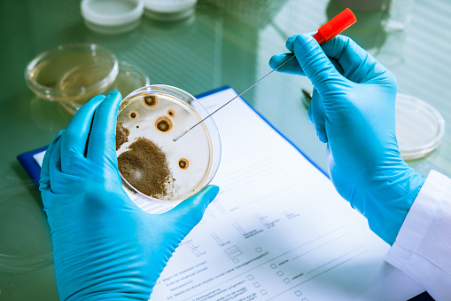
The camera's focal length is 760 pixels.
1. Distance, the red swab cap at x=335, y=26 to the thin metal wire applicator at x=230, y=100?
10.3 centimetres.
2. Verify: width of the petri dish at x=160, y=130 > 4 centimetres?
Yes.
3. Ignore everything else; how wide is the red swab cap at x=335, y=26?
1.2 centimetres.
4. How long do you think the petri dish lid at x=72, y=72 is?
9.3 centimetres.
